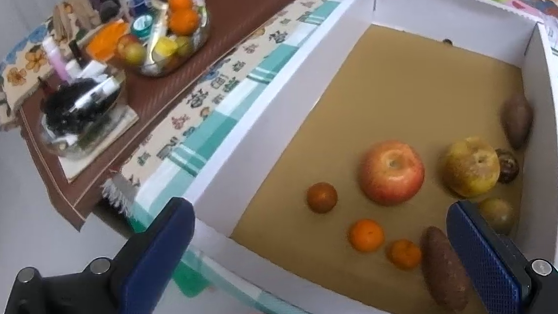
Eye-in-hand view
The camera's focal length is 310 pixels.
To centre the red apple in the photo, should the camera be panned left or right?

right

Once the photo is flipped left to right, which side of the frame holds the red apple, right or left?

left

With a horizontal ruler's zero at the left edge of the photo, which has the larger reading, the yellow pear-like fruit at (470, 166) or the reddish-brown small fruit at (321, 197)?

the yellow pear-like fruit

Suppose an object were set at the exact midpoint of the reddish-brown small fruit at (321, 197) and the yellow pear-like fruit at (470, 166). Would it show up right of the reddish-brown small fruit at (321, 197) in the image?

yes

